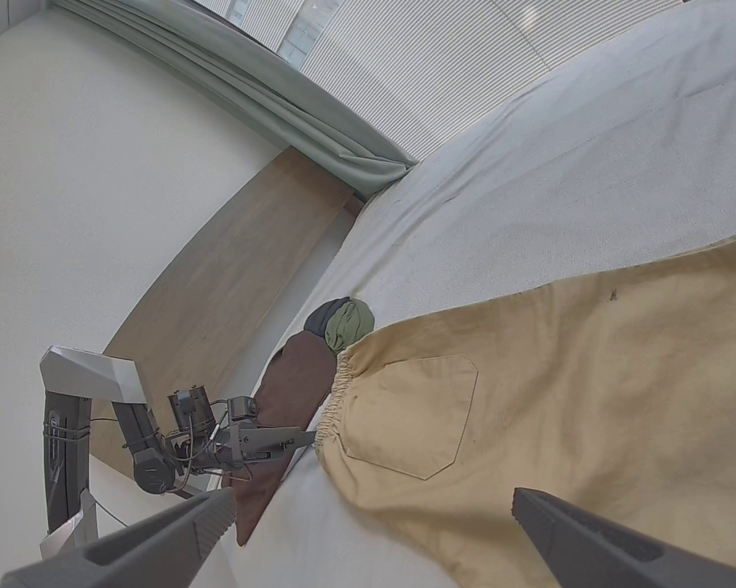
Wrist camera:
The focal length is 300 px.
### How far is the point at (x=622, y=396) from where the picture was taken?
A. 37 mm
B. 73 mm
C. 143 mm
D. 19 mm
C. 143 mm

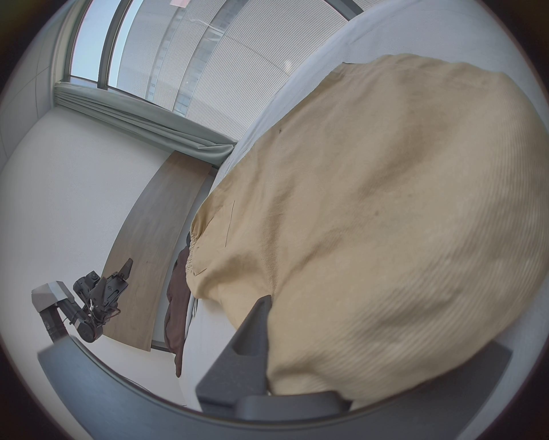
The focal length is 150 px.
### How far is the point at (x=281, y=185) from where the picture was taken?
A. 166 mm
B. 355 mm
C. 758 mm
A. 166 mm

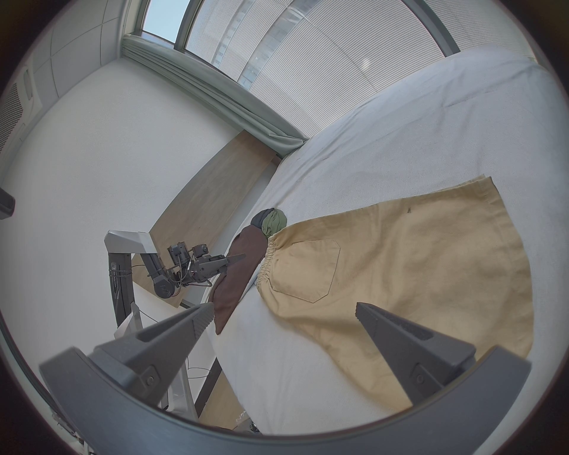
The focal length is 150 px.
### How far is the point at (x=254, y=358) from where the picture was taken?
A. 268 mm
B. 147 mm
A. 268 mm

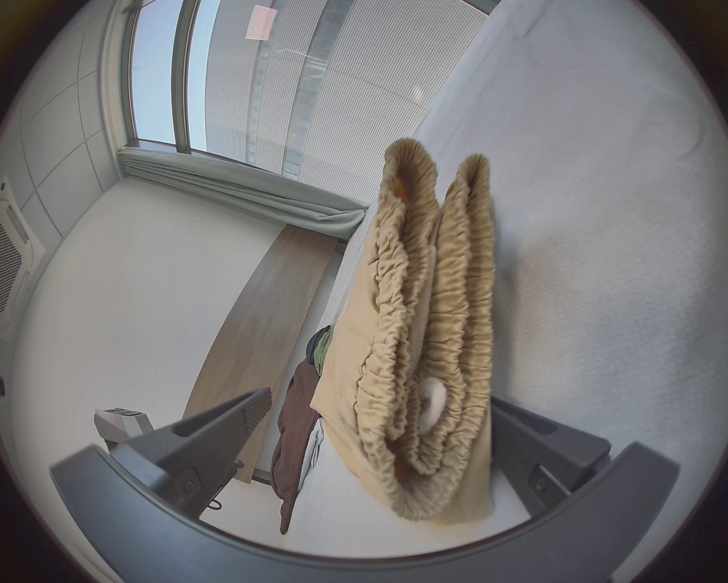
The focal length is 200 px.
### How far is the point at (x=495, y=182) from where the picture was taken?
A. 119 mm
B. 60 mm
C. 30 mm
A. 119 mm

